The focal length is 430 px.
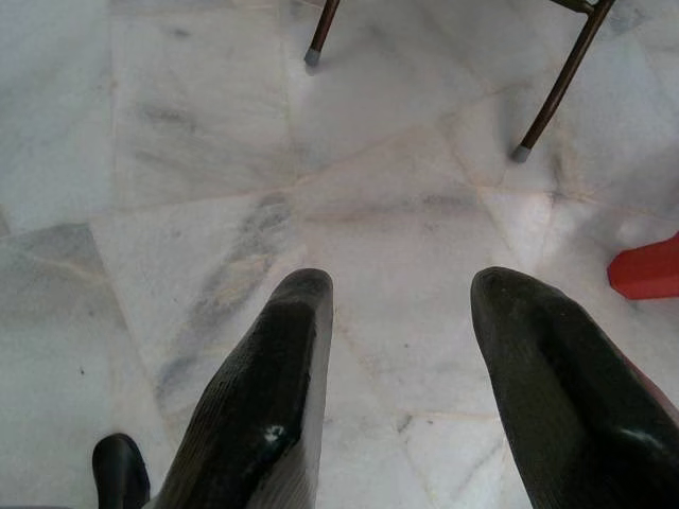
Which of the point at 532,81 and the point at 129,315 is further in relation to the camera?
the point at 532,81

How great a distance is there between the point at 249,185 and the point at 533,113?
0.558 meters

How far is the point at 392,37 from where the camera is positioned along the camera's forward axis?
844 mm

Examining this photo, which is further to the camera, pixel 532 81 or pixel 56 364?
pixel 532 81

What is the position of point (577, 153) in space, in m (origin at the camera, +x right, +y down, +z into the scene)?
(0.459, -0.182, 0.817)

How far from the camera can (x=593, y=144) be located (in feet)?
2.704

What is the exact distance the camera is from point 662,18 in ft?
2.878

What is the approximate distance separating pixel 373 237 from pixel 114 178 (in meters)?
0.463

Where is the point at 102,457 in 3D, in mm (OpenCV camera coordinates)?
(-354, 314, 640)

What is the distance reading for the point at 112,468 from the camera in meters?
0.627

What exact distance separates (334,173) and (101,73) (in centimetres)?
47.0

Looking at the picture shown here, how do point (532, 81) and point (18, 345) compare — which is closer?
point (18, 345)

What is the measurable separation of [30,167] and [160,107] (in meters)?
0.245

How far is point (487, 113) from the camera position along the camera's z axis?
82.1 cm

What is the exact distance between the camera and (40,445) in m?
0.661

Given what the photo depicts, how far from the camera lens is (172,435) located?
671 mm

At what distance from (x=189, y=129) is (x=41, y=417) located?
52.5 centimetres

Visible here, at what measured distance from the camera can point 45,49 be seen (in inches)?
31.66

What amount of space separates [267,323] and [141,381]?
27.98 inches

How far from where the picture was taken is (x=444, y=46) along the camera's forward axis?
0.849m

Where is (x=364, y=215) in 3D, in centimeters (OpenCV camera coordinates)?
(4.6, -5.7, 75.5)
